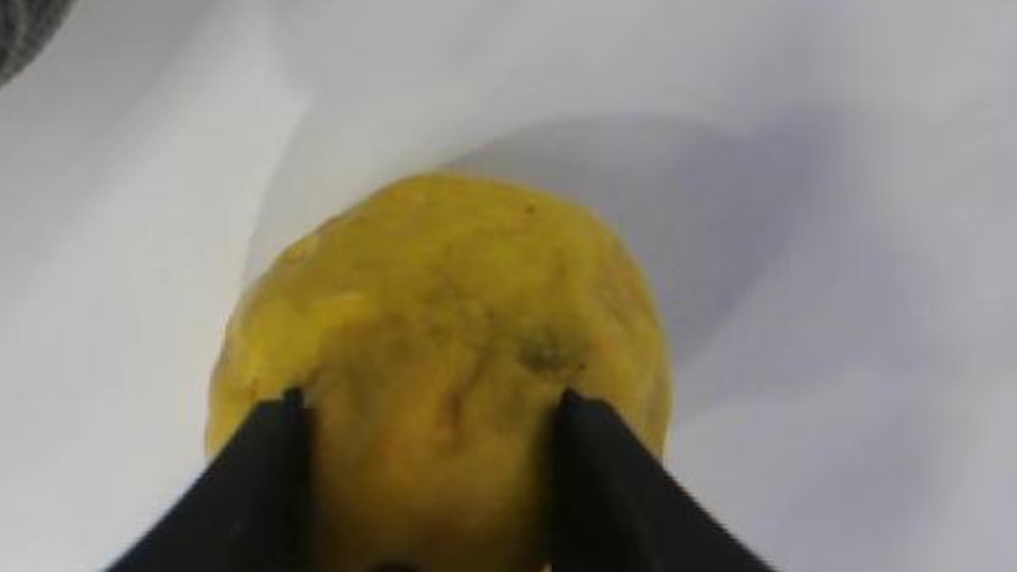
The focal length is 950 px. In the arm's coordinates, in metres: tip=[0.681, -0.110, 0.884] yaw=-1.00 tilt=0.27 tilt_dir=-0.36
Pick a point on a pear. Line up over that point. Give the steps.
Pear: pixel (442, 388)
Going straight down, the gripper lands at: (427, 464)
Error right in the image ≈ 0.000 m
Error up in the image ≈ 0.012 m
Image right, in the arm's axes = (cos(yaw), sin(yaw)) = (cos(-1.00), sin(-1.00)) = (0.540, -0.841)
Image up, in the arm's axes = (-sin(yaw), cos(yaw)) = (0.841, 0.540)
Move = error right * image right + error up * image up = 0.000 * (0.540, -0.841) + 0.012 * (0.841, 0.540) = (0.010, 0.006) m
Target = tip + move = (0.681, -0.110) + (0.010, 0.006) = (0.691, -0.104) m
Length of the move = sqrt(0.010^2 + 0.006^2) = 0.012 m
Lined up to begin with (within 0.02 m)? 0.012 < 0.02, so yes
